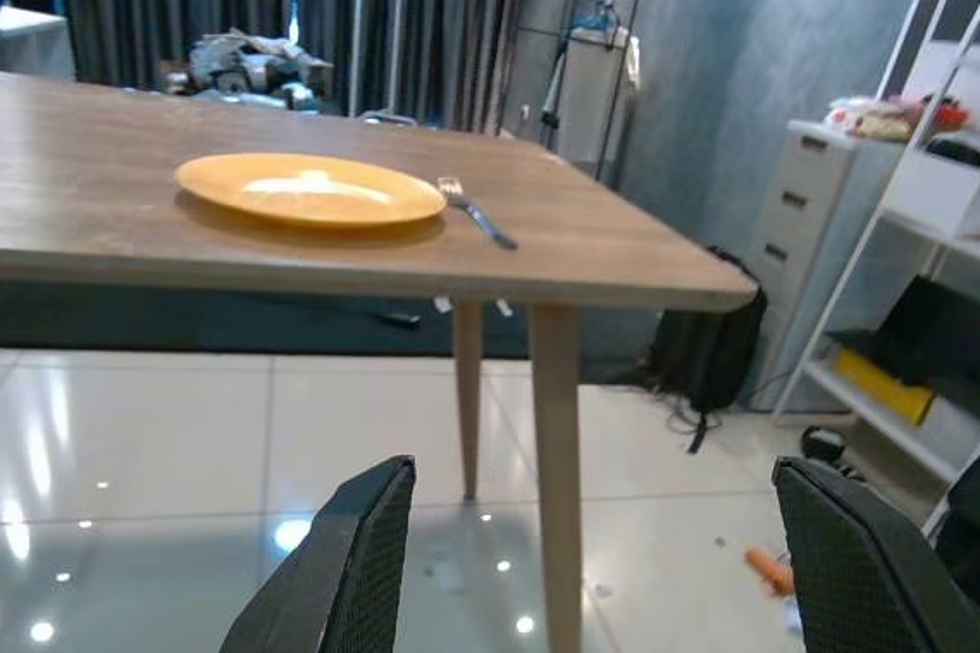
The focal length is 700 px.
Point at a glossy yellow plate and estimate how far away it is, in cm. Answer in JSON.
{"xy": [309, 190], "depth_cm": 62.3}
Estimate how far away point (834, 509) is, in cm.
9.0
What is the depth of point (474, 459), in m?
1.31
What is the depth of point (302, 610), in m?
0.07
